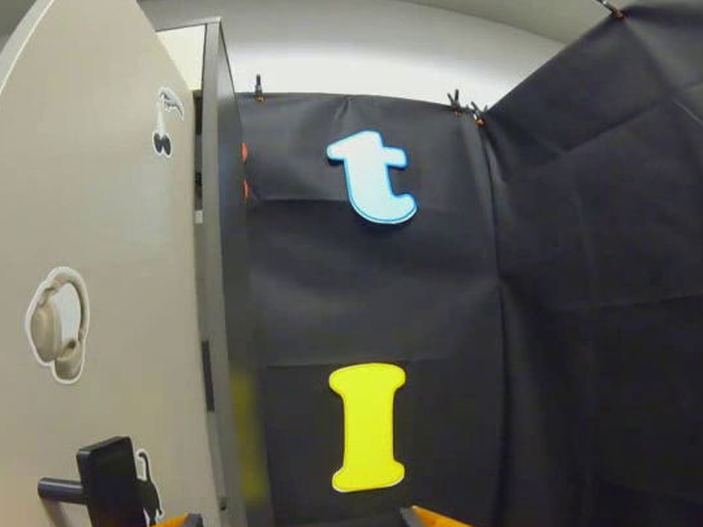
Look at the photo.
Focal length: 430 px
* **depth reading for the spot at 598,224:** 69.1 centimetres
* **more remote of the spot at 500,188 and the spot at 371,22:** the spot at 371,22
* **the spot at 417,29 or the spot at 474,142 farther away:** the spot at 417,29
